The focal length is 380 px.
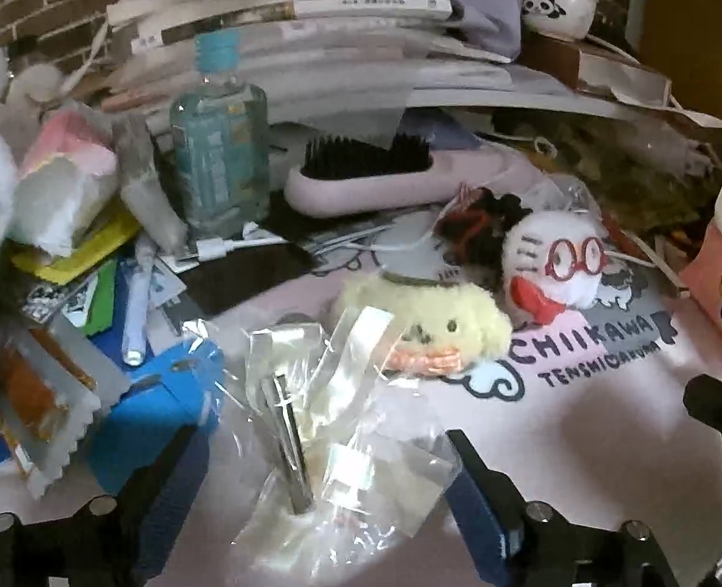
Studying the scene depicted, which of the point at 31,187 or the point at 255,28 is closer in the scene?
the point at 31,187

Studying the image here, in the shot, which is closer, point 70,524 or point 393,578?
point 70,524

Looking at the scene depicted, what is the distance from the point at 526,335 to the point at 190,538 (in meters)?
0.164

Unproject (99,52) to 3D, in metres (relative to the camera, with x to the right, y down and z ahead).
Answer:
(-0.229, -0.236, 0.233)

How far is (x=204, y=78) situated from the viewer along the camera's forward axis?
0.487ft

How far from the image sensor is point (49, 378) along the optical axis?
4.09 inches

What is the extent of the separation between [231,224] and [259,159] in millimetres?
42

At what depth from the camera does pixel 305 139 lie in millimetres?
215

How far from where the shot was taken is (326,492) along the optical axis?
0.331ft

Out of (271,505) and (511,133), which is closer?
(271,505)

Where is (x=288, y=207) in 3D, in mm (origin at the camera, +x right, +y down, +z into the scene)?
(-43, -52, 220)

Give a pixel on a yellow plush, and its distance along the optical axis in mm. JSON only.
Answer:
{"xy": [432, 321], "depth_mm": 132}

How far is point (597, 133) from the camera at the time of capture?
0.361 m

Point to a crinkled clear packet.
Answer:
(318, 456)

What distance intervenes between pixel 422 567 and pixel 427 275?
13.8cm

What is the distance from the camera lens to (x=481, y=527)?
0.071m

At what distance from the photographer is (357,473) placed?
104mm

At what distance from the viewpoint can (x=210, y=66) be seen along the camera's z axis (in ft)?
0.469

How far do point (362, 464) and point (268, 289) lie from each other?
0.319ft
